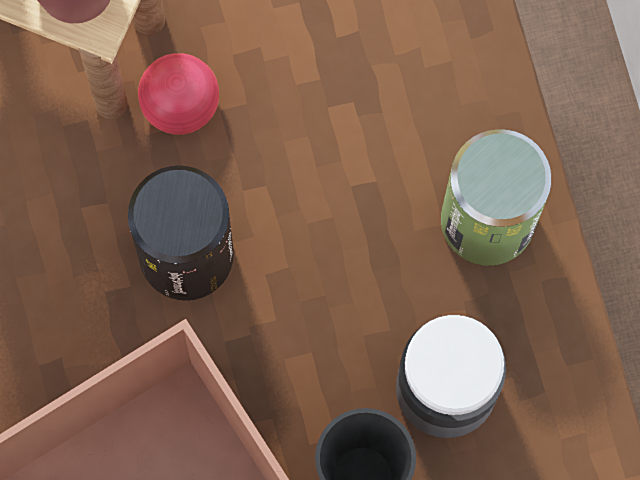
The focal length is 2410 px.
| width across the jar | 0.07 metres. |
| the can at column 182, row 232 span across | 0.06 metres. |
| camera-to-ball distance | 1.66 metres. |
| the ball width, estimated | 0.06 metres. |
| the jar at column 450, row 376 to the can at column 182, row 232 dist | 0.20 metres. |
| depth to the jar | 1.57 metres. |
